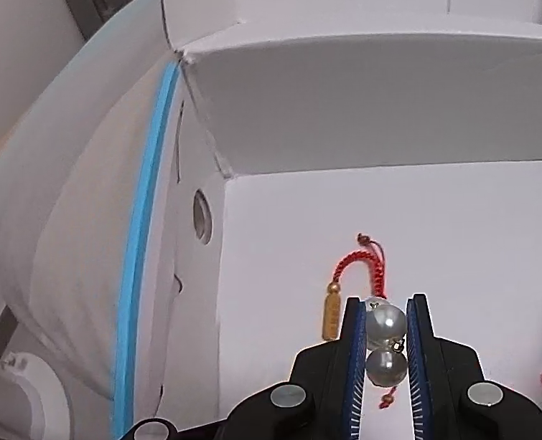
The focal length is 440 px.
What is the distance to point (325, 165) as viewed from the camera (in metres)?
0.320

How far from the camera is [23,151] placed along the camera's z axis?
1.376 ft

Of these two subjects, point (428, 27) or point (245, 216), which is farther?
point (245, 216)

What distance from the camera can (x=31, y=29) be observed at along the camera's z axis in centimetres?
70.7

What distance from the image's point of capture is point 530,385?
22.5 cm

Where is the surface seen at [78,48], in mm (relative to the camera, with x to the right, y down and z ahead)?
(-427, -347, 825)

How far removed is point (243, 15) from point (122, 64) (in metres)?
0.146

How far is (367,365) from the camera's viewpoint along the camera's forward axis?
0.115 m

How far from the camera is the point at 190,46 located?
23.9 cm

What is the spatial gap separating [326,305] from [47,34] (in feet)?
2.621

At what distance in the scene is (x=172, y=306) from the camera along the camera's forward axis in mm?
214

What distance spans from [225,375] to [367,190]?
16.1cm

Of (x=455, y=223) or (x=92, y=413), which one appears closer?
(x=455, y=223)

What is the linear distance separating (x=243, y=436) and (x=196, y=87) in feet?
0.729

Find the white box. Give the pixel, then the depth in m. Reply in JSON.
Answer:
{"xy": [424, 111], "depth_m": 0.267}

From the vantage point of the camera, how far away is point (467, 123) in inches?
10.76

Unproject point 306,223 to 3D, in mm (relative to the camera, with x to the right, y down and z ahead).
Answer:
(24, 3, 306)

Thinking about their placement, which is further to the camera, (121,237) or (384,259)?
(121,237)

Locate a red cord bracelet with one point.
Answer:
(354, 272)
